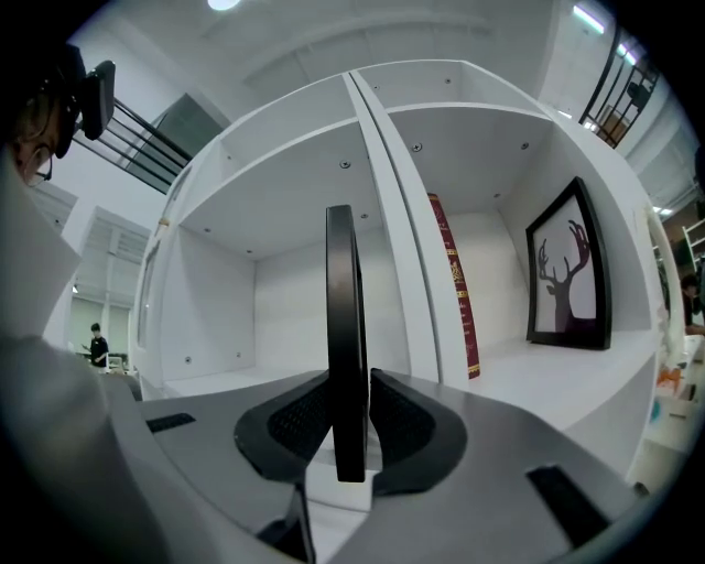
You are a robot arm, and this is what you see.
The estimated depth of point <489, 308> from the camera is 27.5 centimeters.
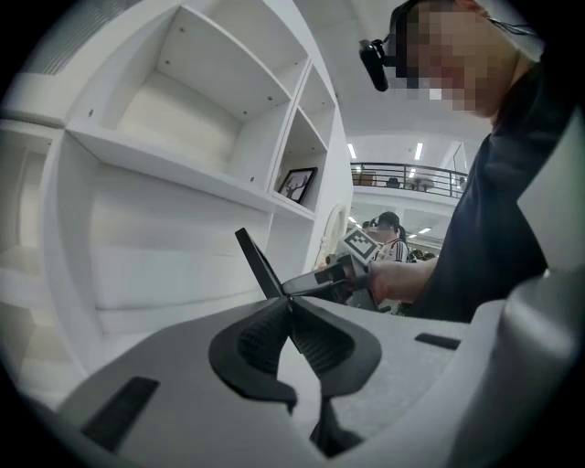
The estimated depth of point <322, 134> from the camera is 58.1 centimeters.
